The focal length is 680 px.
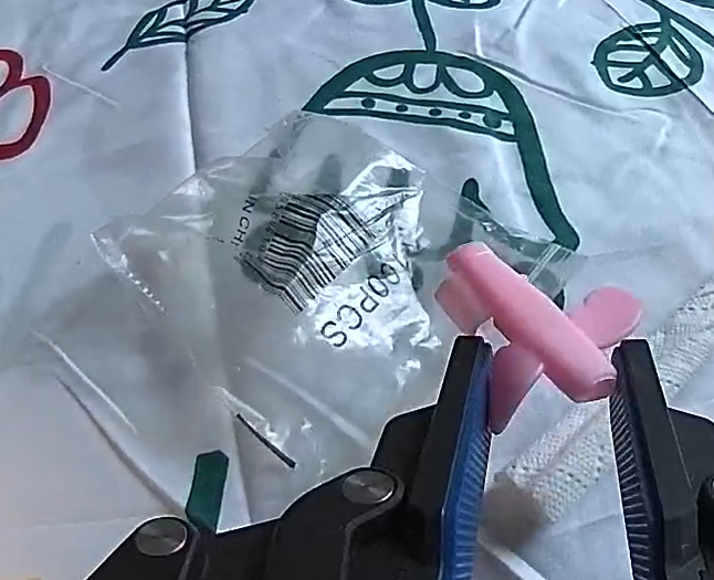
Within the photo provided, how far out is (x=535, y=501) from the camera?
0.469 ft

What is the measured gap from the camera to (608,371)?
0.110 metres

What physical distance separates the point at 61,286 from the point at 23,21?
0.543 ft

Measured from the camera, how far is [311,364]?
0.549ft

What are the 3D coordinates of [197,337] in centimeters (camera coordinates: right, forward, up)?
(-4.2, 17.5, -1.3)

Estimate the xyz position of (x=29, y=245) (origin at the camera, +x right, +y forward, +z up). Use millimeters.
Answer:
(-105, 197, 9)

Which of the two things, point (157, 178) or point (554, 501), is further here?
point (157, 178)

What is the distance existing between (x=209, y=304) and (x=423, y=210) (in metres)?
0.067

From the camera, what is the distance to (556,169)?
0.204m

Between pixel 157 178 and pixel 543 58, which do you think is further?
pixel 543 58

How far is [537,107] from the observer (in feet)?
0.726

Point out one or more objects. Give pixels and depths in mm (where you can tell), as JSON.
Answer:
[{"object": "clear plastic bag", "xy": [314, 250]}, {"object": "flowered tablecloth", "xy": [281, 51], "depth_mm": 246}]

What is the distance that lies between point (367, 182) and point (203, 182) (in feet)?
0.168

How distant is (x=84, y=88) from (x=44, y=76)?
0.026 m

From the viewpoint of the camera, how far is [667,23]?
0.251 meters

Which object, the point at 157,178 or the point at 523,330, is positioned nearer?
the point at 523,330

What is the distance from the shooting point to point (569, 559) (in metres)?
0.135

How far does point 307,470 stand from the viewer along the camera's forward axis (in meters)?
0.152
